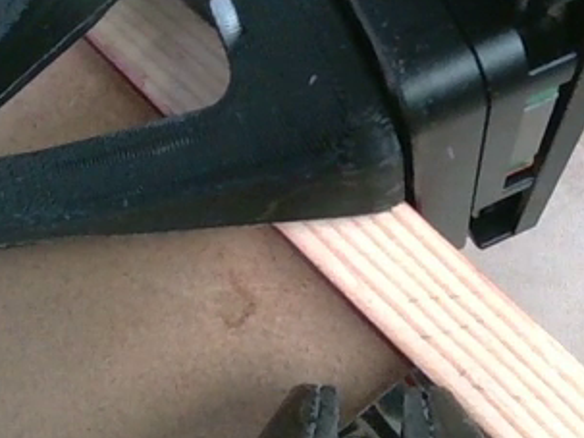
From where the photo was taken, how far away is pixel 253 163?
8.7 centimetres

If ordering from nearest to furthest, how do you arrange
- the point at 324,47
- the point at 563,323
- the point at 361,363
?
the point at 324,47, the point at 361,363, the point at 563,323

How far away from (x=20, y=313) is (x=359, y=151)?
0.205 ft

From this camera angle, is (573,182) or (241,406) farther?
(573,182)

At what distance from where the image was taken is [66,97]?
124 millimetres

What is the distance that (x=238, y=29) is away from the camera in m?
0.09

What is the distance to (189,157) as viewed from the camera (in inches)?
3.59

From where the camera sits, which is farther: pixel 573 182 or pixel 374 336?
pixel 573 182

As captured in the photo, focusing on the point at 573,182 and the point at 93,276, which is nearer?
the point at 93,276

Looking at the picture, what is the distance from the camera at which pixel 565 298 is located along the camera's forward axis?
1.115ft

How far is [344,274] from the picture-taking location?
0.10 metres

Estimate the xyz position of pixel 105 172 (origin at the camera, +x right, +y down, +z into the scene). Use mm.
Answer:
(-23, -6, 97)

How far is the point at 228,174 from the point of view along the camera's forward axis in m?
0.09

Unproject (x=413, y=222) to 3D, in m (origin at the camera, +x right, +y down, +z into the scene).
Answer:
(0.016, 0.000, 0.100)

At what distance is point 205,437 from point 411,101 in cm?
5.7

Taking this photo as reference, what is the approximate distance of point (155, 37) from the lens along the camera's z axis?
11.7cm

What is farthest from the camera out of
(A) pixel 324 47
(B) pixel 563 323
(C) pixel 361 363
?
(B) pixel 563 323

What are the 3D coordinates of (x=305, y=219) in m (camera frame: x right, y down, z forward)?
(0.002, 0.000, 0.098)

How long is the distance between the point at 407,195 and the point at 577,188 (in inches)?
11.54

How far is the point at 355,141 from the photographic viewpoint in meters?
0.08

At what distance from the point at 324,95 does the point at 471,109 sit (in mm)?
16

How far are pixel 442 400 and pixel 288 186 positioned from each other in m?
0.03
